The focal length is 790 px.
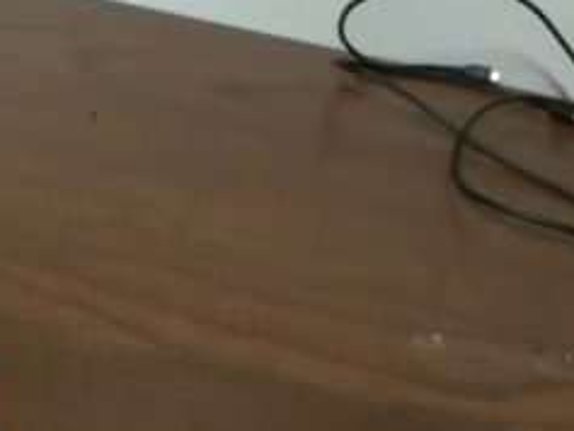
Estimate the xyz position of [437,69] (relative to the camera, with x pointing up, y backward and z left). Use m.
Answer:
(0.114, -0.597, -0.117)

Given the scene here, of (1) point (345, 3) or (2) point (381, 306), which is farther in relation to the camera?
(1) point (345, 3)

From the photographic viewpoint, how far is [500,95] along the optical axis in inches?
22.70

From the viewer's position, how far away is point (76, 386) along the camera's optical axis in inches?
12.56

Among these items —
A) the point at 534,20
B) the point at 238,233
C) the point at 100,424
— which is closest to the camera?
the point at 100,424

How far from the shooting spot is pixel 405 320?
0.367 metres

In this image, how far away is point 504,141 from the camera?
1.705ft

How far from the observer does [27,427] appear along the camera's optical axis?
0.994 ft

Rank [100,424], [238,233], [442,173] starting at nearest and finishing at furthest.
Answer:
[100,424] < [238,233] < [442,173]

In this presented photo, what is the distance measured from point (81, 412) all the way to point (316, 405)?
9.0 cm

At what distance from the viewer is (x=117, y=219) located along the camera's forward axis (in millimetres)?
407

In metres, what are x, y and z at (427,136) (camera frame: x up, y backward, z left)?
(0.052, -0.510, -0.093)

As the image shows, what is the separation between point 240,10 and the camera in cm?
61.8

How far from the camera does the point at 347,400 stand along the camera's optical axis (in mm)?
326

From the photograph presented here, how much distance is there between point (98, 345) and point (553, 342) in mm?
204

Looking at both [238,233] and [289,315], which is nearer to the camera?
[289,315]

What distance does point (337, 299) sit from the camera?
37.5 cm

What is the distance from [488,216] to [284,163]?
0.402 feet

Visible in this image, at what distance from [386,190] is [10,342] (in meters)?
0.217

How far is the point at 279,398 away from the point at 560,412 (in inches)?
4.68

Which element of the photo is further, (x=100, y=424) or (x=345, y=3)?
(x=345, y=3)

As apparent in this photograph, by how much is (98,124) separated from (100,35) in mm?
130

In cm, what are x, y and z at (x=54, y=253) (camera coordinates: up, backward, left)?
(-1.7, -38.2, 10.7)
